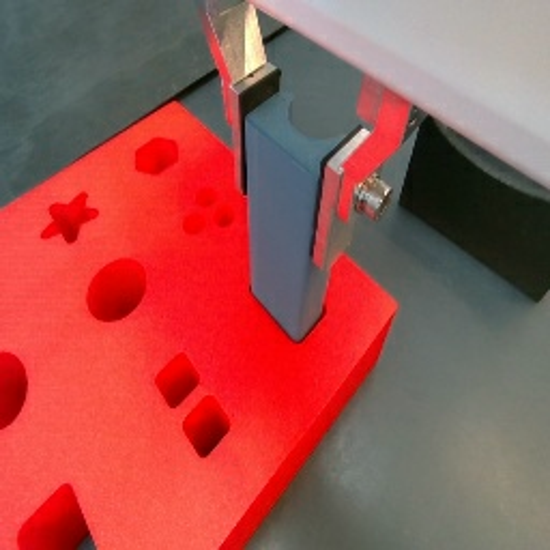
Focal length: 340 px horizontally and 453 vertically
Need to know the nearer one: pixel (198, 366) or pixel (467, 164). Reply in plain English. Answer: The nearer to the camera, of pixel (198, 366) and pixel (467, 164), is pixel (198, 366).
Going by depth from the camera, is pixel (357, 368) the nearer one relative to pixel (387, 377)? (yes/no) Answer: Yes
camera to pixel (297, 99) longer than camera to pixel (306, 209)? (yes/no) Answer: Yes
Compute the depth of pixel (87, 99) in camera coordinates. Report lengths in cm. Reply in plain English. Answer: From the viewpoint of this photo, pixel (87, 99) is 32.8 centimetres away.
